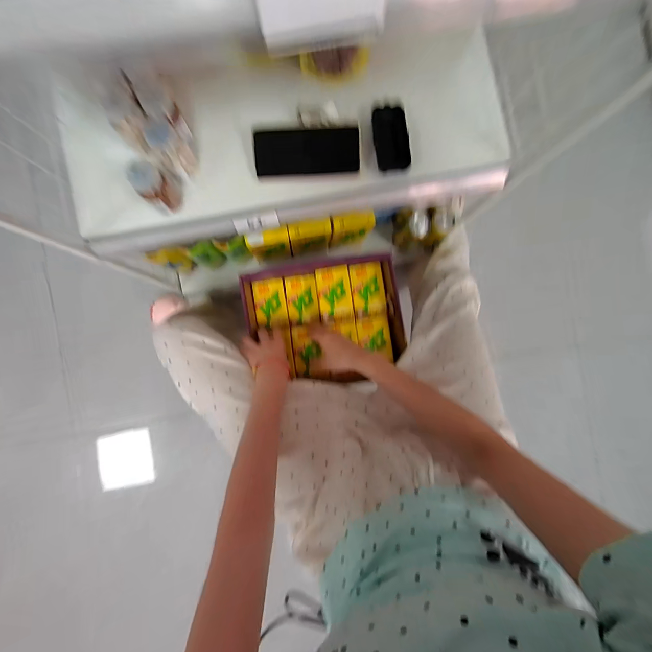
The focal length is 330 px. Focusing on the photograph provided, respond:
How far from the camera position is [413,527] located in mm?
366

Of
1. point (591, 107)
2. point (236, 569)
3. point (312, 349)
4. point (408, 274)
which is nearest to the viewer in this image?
point (236, 569)

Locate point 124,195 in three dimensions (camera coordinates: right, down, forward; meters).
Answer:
(-0.310, -0.200, 0.502)

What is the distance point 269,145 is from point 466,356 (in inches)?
18.87

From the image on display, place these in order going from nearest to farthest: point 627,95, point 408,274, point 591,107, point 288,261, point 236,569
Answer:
1. point 236,569
2. point 627,95
3. point 591,107
4. point 288,261
5. point 408,274

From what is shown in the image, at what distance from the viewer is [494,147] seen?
57.2 cm

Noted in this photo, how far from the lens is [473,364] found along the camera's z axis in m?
0.565

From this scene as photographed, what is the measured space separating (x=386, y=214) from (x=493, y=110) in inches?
13.18

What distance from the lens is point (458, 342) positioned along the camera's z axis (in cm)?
59.5

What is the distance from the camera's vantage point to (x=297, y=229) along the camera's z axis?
0.707m

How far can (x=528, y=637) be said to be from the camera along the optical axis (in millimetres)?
199

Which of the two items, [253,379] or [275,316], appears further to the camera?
[275,316]

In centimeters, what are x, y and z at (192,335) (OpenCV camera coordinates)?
(-21.5, 1.5, 52.4)

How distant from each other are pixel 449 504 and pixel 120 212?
1.998ft

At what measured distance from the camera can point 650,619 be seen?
17.0 cm

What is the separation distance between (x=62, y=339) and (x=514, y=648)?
121.5 cm

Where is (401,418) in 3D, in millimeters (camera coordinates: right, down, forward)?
(116, 142, 501)

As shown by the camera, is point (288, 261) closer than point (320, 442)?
No

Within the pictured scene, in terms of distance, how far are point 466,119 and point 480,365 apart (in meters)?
0.450

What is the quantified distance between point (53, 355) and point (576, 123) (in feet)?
4.398

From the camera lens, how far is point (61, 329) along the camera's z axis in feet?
3.245

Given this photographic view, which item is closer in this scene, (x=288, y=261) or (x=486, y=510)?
(x=486, y=510)

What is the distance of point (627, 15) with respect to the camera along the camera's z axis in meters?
0.348
